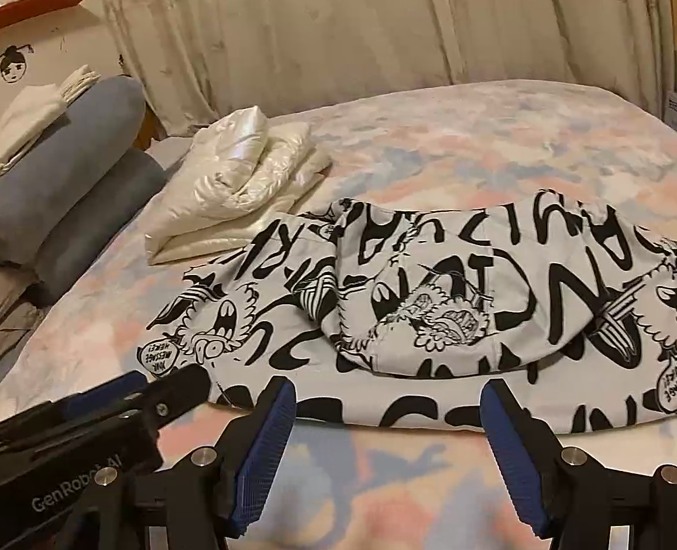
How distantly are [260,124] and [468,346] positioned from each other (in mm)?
601

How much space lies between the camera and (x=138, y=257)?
746 mm

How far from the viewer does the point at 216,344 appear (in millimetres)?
423

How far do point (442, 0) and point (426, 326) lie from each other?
4.753 feet

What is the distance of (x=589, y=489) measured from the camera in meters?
0.054

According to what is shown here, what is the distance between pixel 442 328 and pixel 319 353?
0.130 metres

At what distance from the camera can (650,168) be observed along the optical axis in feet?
1.707

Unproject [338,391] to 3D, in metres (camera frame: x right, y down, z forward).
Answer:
(-0.001, 0.108, 0.328)

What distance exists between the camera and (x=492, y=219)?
0.433m

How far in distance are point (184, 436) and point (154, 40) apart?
2.057 metres

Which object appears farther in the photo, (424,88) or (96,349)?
(424,88)

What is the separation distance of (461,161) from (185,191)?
0.550 meters

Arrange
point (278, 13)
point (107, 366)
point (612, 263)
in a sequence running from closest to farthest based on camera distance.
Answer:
point (612, 263) < point (107, 366) < point (278, 13)

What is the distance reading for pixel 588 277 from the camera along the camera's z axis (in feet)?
1.074

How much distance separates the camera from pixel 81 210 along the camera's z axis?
3.045 feet

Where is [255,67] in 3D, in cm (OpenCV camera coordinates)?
(-42.9, -100.5, 152.9)

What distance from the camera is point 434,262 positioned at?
401 mm

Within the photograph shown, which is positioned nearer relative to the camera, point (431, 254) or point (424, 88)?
point (431, 254)

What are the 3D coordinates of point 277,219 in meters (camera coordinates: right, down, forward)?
(-0.102, -0.092, 0.593)

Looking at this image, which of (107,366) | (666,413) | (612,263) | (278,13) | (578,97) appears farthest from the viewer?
(278,13)

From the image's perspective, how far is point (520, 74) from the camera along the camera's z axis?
48.08 inches

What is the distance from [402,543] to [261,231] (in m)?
0.484

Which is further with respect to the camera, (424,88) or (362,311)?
(424,88)
